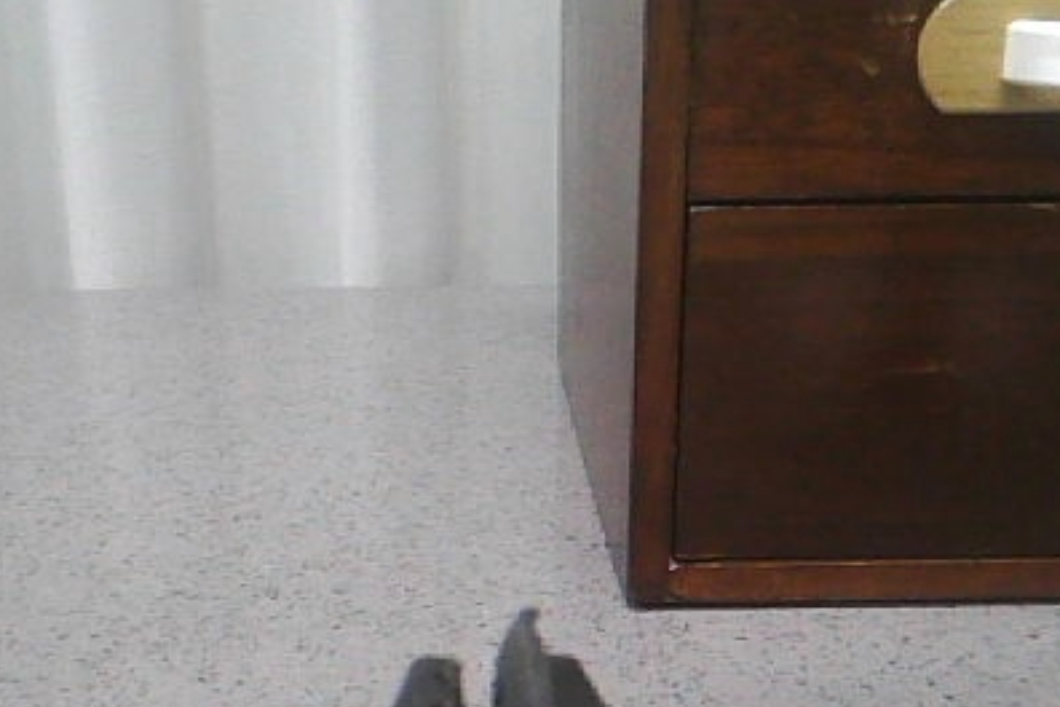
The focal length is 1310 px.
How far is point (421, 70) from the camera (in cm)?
74.4
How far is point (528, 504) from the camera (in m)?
0.454
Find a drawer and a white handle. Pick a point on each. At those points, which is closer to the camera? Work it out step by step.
Drawer: at (922, 378), depth ≈ 35.3 cm
White handle: at (1047, 54), depth ≈ 30.5 cm
Comparison: 30.5 < 35.3
Closer to the camera: white handle
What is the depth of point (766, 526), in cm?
36.6
